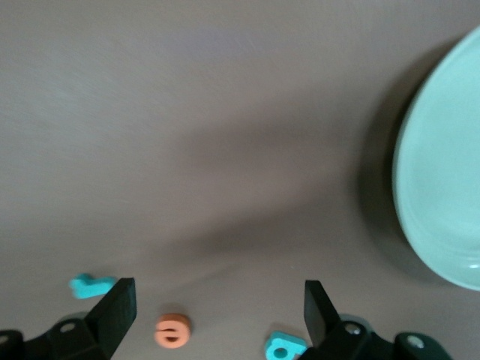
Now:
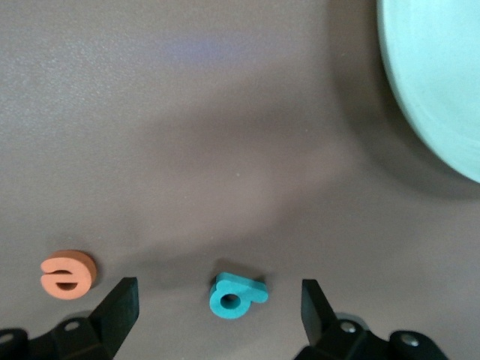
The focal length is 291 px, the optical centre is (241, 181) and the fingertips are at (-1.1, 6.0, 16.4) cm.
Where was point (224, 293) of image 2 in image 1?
[277, 347]
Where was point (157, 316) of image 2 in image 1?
out of view
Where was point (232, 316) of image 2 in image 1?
out of view
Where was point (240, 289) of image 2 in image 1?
[288, 345]
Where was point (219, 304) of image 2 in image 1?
[272, 354]
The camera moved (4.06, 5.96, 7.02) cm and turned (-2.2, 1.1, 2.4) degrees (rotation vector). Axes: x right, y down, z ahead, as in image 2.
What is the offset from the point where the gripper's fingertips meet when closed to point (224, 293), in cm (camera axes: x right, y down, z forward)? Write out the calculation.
In image 1: (277, 347)
Lens distortion: small
Corrected for the turn = (277, 347) rotated by (2.2, -1.1, -2.4) degrees = (277, 331)
Shift in x = 277 − 224 = 53 px
Pixels from centre = 277 − 241 = 36 px
Depth = (focal length × move right − pixels from centre × move ahead) ÷ shift = (291 × 4.06 − 36 × 7.02) ÷ 53 = (1181.46 − 252.72) ÷ 53 = 928.74 ÷ 53 = 17.5 cm
Right of the camera = (x − centre x) × depth ÷ focal length = (224 − 241) × 17.5 ÷ 291 = -1.0 cm
Down from the camera = (y − centre y) × depth ÷ focal length = (293 − 181) × 17.5 ÷ 291 = 6.7 cm
From the fingertips = (right, down, depth) − fingertips = (-1.0, 6.7, 17.5) − (-1.1, 6.0, 16.4) = (0.1, 0.7, 1.1) cm
Between the fingers? maybe
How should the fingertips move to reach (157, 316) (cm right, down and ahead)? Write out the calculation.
In image 1: out of view, so can't triangulate
Estimated depth ≈ 17.1 cm
Right of the camera = (x − centre x) × depth ÷ focal length = (157 − 241) × 17.1 ÷ 291 = -4.9 cm
Down from the camera = (y − centre y) × depth ÷ focal length = (316 − 181) × 17.1 ÷ 291 = 7.9 cm
From the fingertips = (right, down, depth) − fingertips = (-4.9, 7.9, 17.1) − (-1.1, 6.0, 16.4) = (-3.8, 1.9, 0.7) cm
Between the fingers? no
